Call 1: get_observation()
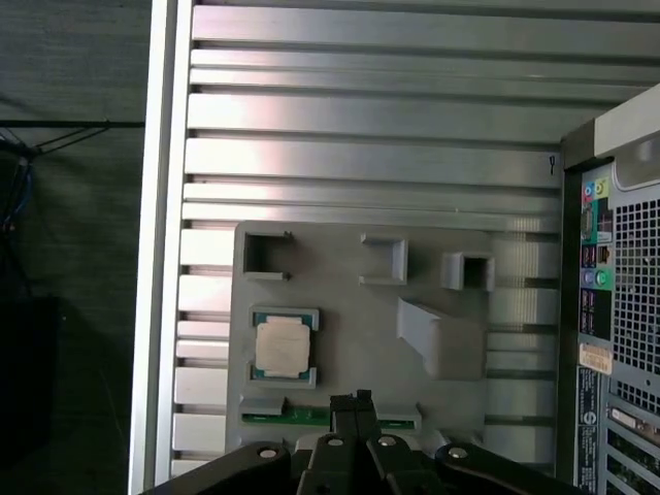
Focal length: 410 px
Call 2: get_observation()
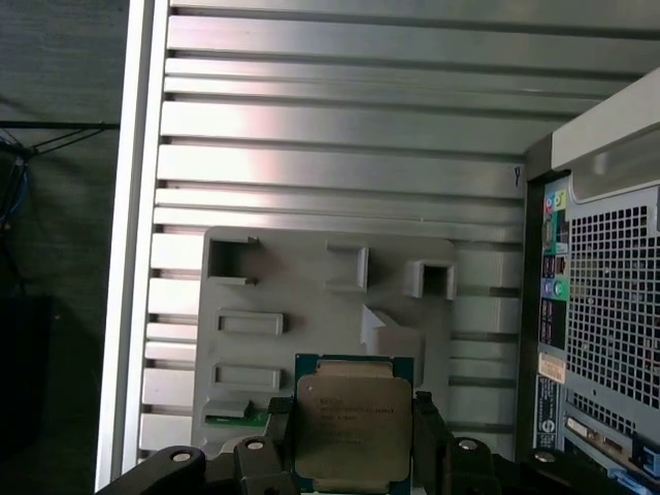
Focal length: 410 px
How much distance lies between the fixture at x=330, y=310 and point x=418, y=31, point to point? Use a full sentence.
A string stretched from the fixture at x=330, y=310 to point x=418, y=31 would measure 10.4 inches.
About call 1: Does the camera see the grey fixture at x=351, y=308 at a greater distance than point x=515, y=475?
Yes
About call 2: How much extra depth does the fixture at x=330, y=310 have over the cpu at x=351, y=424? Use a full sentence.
The range offset of the fixture at x=330, y=310 beyond the cpu at x=351, y=424 is 8.0 inches.
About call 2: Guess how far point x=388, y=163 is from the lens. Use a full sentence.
From the lens, point x=388, y=163 is about 14.4 inches away.
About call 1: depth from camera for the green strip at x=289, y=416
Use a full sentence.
The depth of the green strip at x=289, y=416 is 12.8 inches.
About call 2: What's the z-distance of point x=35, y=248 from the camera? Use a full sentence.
Point x=35, y=248 appears at a camera distance of 48.2 inches.
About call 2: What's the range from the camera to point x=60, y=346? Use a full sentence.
The depth of point x=60, y=346 is 47.5 inches.
